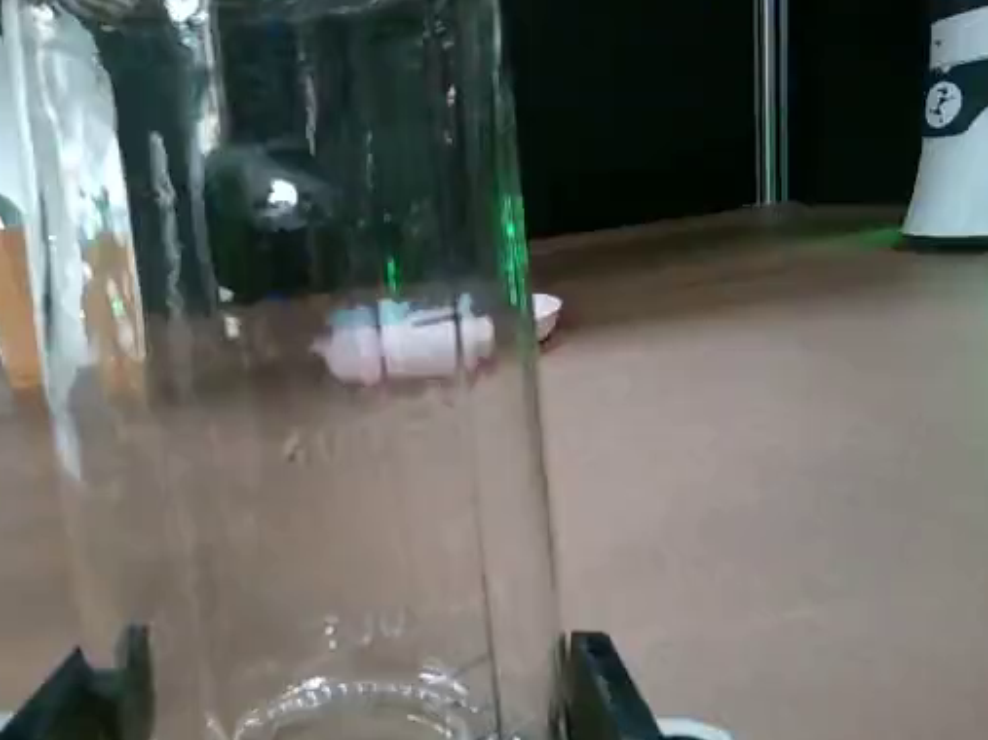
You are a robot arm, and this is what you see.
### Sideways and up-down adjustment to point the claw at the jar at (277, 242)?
Left by 0.3 in, up by 3.1 in

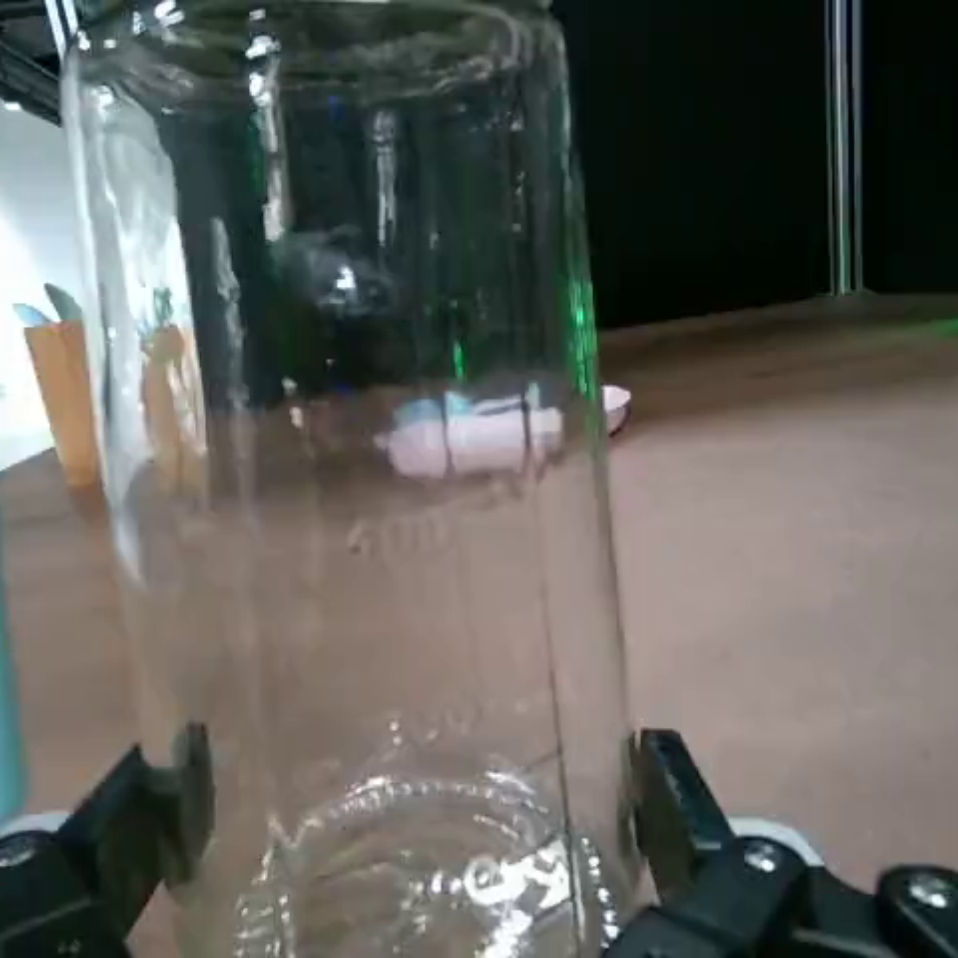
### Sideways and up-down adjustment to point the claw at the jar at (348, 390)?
Left by 0.3 in, up by 2.8 in

